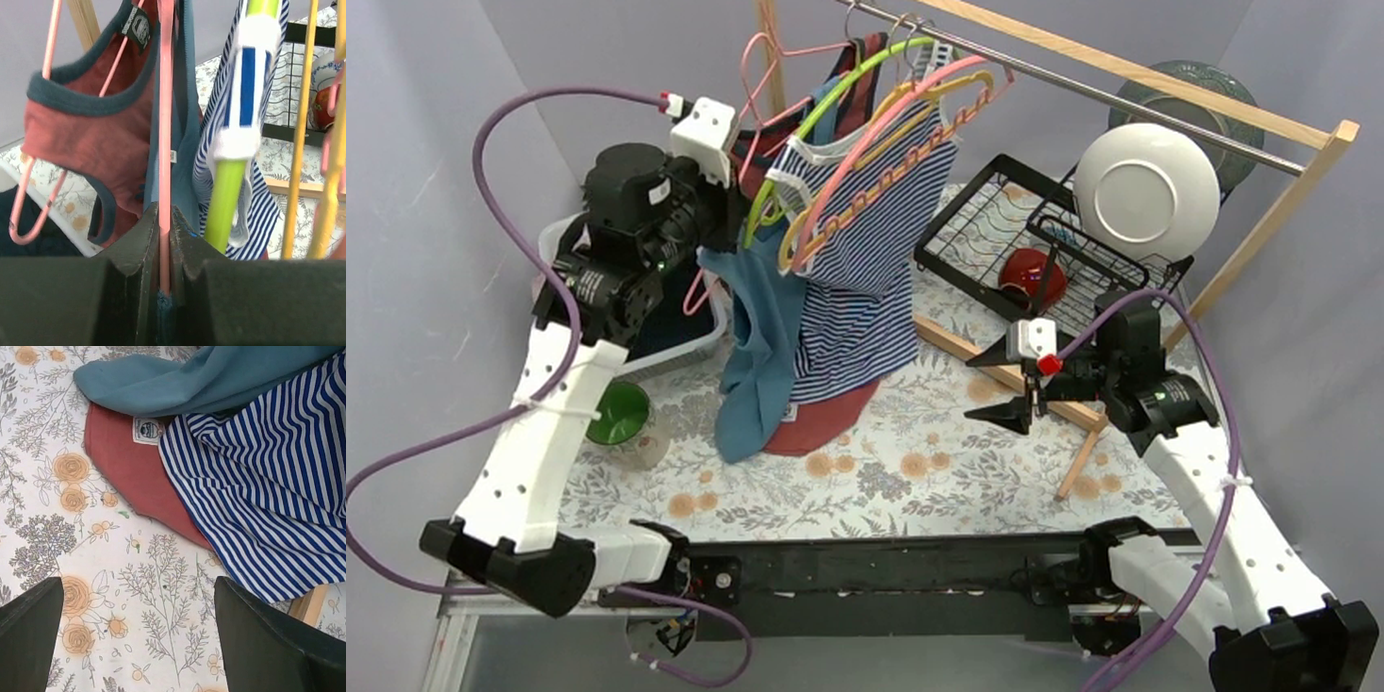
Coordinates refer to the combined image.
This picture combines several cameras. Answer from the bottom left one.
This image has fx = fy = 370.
my fingertips and the floral cloth at pixel (139,629), less than 50 cm apart?
Yes.
